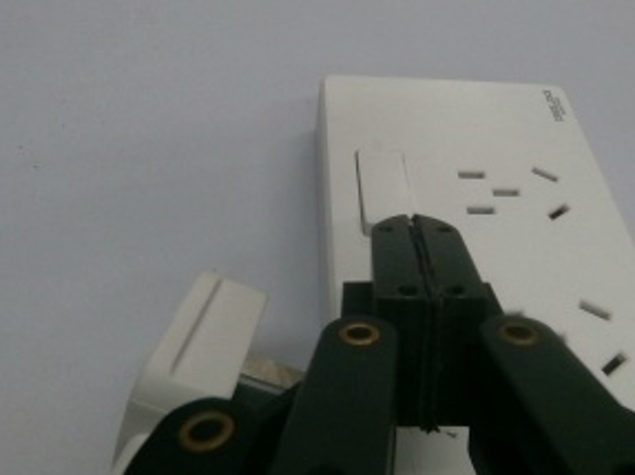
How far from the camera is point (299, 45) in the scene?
20.4cm

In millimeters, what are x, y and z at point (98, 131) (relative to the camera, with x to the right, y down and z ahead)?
(-76, -37, 173)

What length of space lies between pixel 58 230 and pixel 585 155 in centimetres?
16.4

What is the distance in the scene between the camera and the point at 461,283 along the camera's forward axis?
78mm

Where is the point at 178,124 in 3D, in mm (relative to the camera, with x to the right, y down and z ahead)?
(-49, -40, 176)

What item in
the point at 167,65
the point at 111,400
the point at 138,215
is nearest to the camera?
the point at 111,400

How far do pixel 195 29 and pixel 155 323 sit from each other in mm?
131

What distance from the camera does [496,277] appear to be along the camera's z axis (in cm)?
11.9

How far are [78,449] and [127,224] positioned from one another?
0.211 feet

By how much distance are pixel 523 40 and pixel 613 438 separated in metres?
0.212

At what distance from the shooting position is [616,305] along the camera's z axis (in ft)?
0.381

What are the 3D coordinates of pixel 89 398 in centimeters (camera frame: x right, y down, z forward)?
(-5.6, 4.0, 12.6)

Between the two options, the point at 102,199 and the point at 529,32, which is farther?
the point at 529,32

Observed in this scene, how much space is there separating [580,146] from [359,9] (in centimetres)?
12.5

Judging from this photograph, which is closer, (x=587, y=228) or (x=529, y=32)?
(x=587, y=228)

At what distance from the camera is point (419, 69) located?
20.0 cm

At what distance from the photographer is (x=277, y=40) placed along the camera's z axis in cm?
20.5

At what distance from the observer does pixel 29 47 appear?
7.65 inches

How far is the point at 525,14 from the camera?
22.7cm

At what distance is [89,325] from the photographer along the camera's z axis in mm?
136

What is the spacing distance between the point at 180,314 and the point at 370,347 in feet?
0.144

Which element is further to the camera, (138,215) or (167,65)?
(167,65)

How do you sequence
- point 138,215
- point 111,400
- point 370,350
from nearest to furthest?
1. point 370,350
2. point 111,400
3. point 138,215
